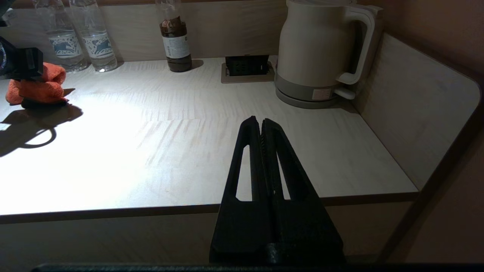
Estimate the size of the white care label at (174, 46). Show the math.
Actual size ≈ 5.9 cm
Endpoints: (164, 48), (188, 44)
Apparent size = sqrt((188 - 164)^2 + (48 - 44)^2) = 24 px
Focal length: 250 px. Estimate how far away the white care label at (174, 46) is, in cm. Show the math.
Depth = focal length * actual size / apparent size = 250 * 5.9 / 24 = 61.5 cm
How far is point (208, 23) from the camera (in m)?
0.670
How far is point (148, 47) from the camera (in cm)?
70.0
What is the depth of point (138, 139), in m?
0.431
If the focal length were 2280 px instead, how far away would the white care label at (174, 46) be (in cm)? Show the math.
Depth = focal length * actual size / apparent size = 2280 * 5.9 / 24 = 560.5 cm
